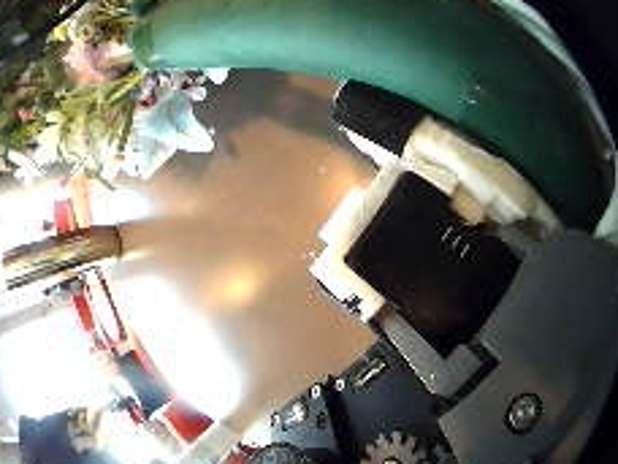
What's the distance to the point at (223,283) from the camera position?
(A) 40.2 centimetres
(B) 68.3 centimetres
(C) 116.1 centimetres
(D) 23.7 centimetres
(D)
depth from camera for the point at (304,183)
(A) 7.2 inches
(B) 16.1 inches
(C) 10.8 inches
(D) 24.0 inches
(A)
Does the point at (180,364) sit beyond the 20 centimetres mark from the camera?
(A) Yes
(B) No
(A)
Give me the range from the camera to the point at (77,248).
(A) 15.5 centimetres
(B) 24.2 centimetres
(B)
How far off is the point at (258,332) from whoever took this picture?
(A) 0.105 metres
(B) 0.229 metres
(B)
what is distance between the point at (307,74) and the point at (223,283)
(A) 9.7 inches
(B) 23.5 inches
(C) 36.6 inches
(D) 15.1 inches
(A)
